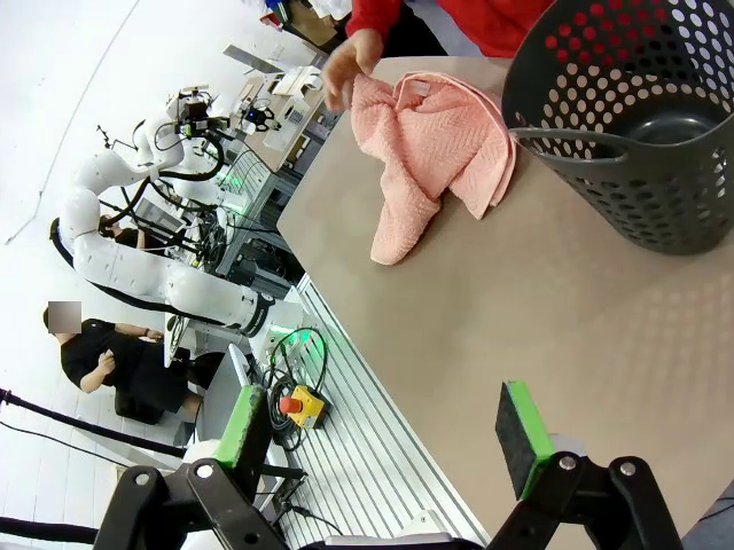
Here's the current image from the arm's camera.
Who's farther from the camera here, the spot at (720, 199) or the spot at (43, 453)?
The spot at (43, 453)
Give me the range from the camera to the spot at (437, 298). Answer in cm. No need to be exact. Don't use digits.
Sixty-one centimetres
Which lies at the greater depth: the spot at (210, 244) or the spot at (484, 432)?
The spot at (210, 244)
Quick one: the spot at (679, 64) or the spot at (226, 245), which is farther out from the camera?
The spot at (226, 245)
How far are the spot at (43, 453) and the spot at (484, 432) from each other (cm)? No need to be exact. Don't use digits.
Two hundred fifty-one centimetres
